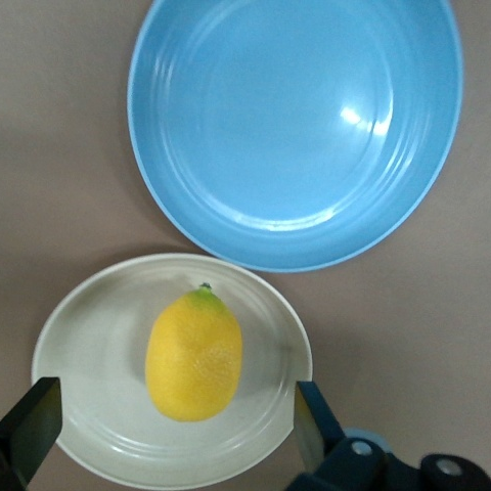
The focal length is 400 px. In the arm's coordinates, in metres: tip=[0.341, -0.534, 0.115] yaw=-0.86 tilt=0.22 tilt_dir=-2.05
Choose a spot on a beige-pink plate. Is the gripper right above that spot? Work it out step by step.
Beige-pink plate: at (92, 343)
Spot straight below the gripper: (175, 311)
Offset right in the image ~ -0.060 m
Offset up in the image ~ -0.037 m
Image right, in the arm's axes = (cos(yaw), sin(yaw)) = (cos(-0.86), sin(-0.86)) = (0.652, -0.758)
Image up, in the arm's axes = (-sin(yaw), cos(yaw)) = (0.758, 0.652)
Move = offset right * image right + offset up * image up = -0.060 * (0.652, -0.758) + (-0.037) * (0.758, 0.652) = (-0.067, 0.021) m
Target = tip + move = (0.341, -0.534) + (-0.067, 0.021) = (0.274, -0.513) m
Length of the move = sqrt((-0.067)**2 + 0.021**2) = 0.070 m
Lined up (within 0.02 m)? 0.070 >= 0.02, so no
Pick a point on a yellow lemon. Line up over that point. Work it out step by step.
Yellow lemon: at (193, 354)
Spot straight below the gripper: (175, 311)
Offset right in the image ~ 0.010 m
Offset up in the image ~ -0.021 m
Image right, in the arm's axes = (cos(yaw), sin(yaw)) = (cos(-0.86), sin(-0.86)) = (0.652, -0.758)
Image up, in the arm's axes = (-sin(yaw), cos(yaw)) = (0.758, 0.652)
Move = offset right * image right + offset up * image up = 0.010 * (0.652, -0.758) + (-0.021) * (0.758, 0.652) = (-0.009, -0.021) m
Target = tip + move = (0.341, -0.534) + (-0.009, -0.021) = (0.332, -0.555) m
Length of the move = sqrt((-0.009)**2 + (-0.021)**2) = 0.023 m
Lined up to begin with (within 0.02 m)? 0.023 >= 0.02, so no
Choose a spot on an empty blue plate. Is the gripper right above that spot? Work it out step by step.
Empty blue plate: at (297, 124)
Spot straight below the gripper: (175, 311)
Offset right in the image ~ 0.083 m
Offset up in the image ~ 0.110 m
Image right, in the arm's axes = (cos(yaw), sin(yaw)) = (cos(-0.86), sin(-0.86)) = (0.652, -0.758)
Image up, in the arm's axes = (-sin(yaw), cos(yaw)) = (0.758, 0.652)
Move = offset right * image right + offset up * image up = 0.083 * (0.652, -0.758) + 0.110 * (0.758, 0.652) = (0.137, 0.009) m
Target = tip + move = (0.341, -0.534) + (0.137, 0.009) = (0.478, -0.525) m
Length of the move = sqrt(0.137**2 + 0.009**2) = 0.137 m
Lined up (within 0.02 m)? 0.137 >= 0.02, so no
